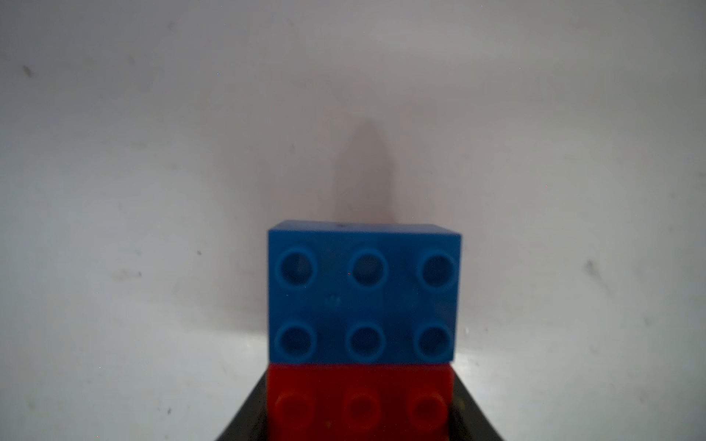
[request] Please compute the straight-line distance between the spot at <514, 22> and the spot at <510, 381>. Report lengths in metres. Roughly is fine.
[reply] 0.13
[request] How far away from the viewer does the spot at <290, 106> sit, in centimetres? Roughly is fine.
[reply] 10
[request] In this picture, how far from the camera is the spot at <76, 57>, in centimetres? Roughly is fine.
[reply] 10
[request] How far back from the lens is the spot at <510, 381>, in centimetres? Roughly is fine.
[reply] 11
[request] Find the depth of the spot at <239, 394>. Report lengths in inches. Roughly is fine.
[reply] 4
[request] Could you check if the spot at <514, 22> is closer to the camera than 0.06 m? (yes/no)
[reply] No
